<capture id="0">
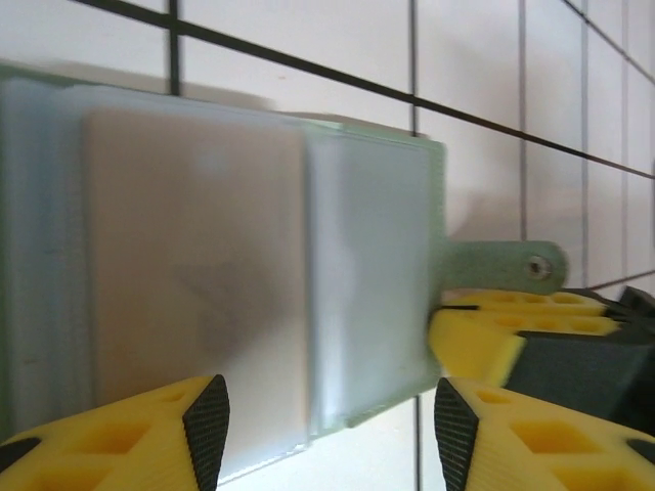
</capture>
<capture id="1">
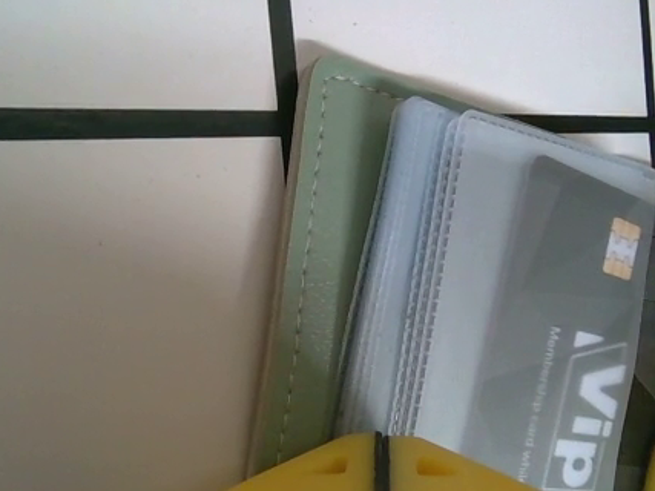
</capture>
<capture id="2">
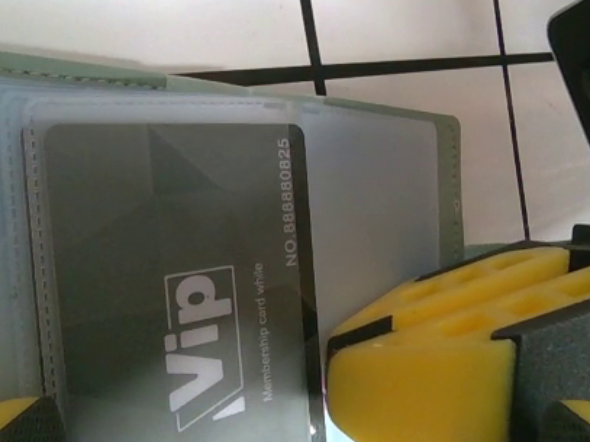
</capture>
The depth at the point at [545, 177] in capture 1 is 4.0 inches.
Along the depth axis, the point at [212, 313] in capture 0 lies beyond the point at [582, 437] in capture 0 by 1.5 inches.
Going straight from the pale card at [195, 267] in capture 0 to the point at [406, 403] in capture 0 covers 4.4 inches.
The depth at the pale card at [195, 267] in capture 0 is 4.0 inches.
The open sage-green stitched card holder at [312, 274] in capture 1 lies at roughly 3.6 inches from the camera.
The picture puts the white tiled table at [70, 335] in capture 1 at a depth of 3.1 inches.
